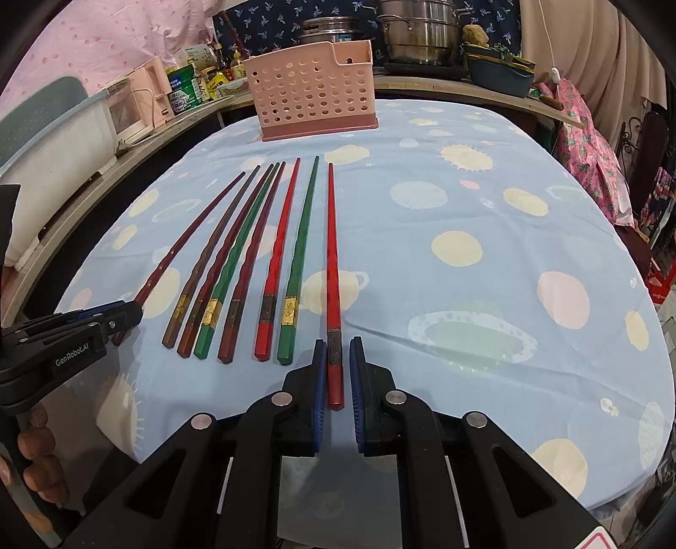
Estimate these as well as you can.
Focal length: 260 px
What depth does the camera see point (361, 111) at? roughly 32.1 centimetres
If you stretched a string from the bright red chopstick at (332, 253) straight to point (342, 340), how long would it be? roughly 6.4 centimetres
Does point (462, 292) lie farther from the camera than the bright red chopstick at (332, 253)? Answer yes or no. no
